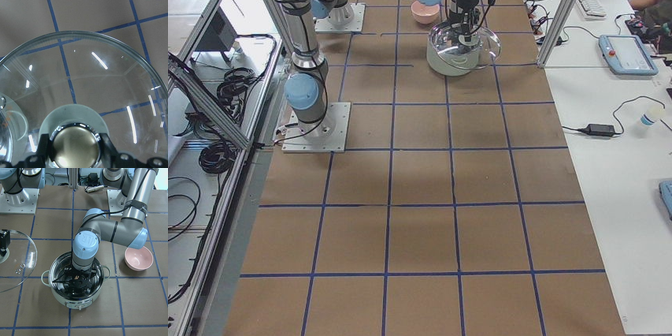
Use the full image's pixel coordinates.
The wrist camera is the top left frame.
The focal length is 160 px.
Question: vertical gripper-frame offset to the lid at pixel (x=89, y=77)?
A. up by 42 mm
B. down by 42 mm
Answer: A

Question: In gripper-forward terms, how far away is the lid at pixel (x=89, y=77) from the tips?
A. 633 mm
B. 319 mm
C. 161 mm
Answer: B

Question: Find the left/right offset of the lid at pixel (x=89, y=77) relative to the tips of the gripper.
A. right by 68 mm
B. left by 68 mm
Answer: A

